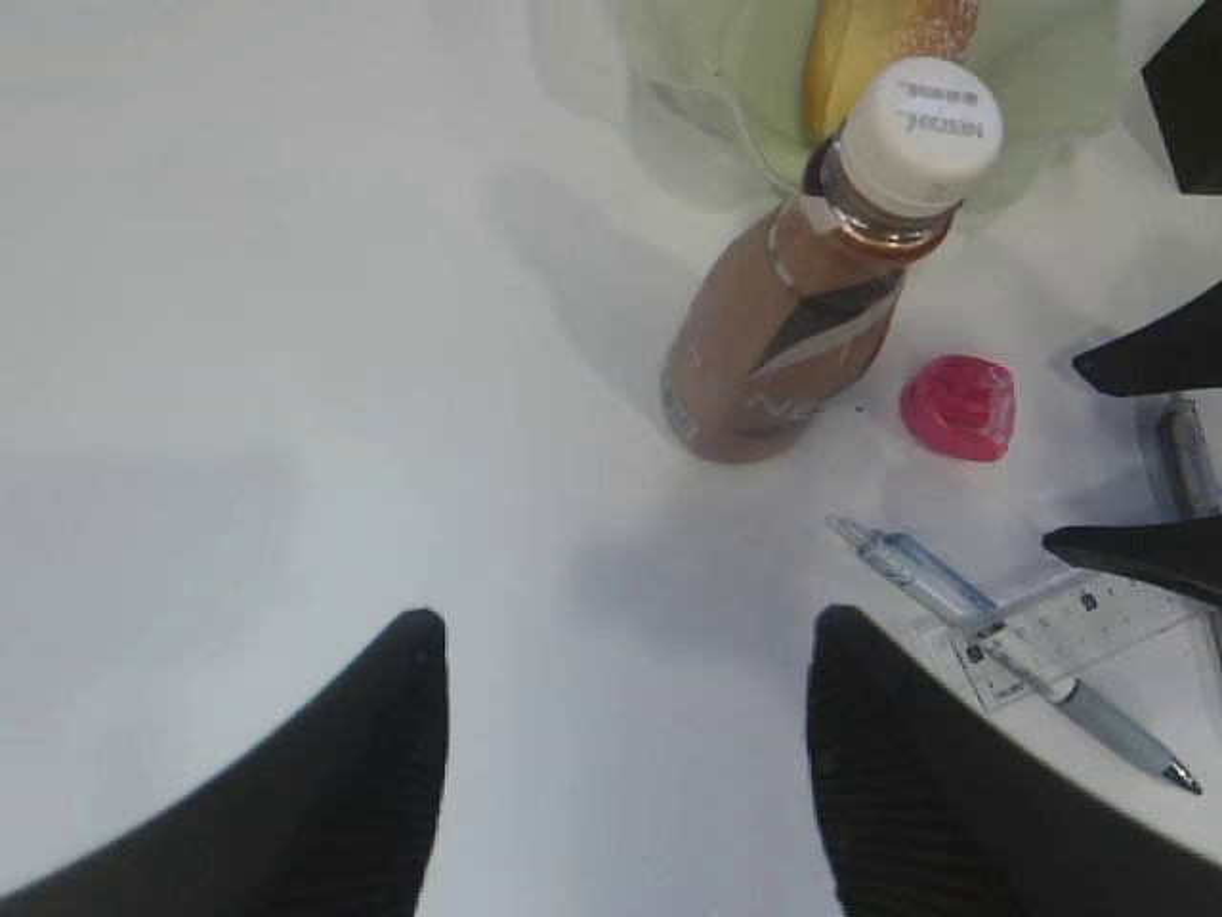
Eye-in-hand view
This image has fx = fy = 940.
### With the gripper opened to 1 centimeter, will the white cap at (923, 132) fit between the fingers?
no

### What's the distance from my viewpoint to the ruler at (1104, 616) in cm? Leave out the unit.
33.7

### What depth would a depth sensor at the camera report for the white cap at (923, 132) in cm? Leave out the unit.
20.0

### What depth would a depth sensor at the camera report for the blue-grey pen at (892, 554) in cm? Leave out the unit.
33.5

